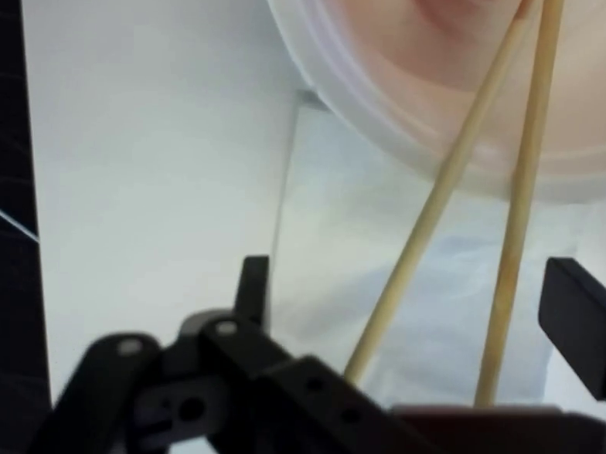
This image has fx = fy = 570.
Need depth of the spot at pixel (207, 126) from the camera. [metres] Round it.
Roughly 0.21 metres.

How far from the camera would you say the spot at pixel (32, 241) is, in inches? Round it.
Roughly 42 inches.

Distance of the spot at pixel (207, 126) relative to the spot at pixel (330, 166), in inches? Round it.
Roughly 2 inches.

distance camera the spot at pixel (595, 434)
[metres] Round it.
Roughly 0.09 metres.

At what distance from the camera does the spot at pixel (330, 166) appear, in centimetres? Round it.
Roughly 21 centimetres.

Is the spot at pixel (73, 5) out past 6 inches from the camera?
Yes.

